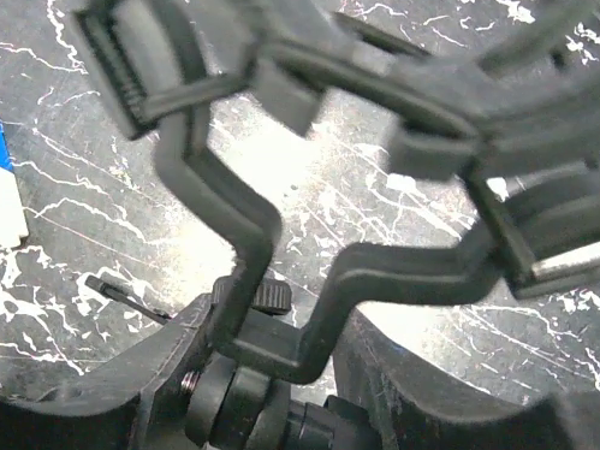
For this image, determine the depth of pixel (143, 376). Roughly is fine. The depth is 8 centimetres.
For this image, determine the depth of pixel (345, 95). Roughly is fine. The depth is 31 centimetres.
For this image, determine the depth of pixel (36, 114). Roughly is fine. The depth is 28 centimetres.
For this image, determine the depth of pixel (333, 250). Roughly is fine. The depth is 29 centimetres.
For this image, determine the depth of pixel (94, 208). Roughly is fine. The depth is 28 centimetres.
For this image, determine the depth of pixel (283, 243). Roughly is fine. The depth is 29 centimetres.
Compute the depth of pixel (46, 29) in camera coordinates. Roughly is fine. Maybe 29 centimetres.
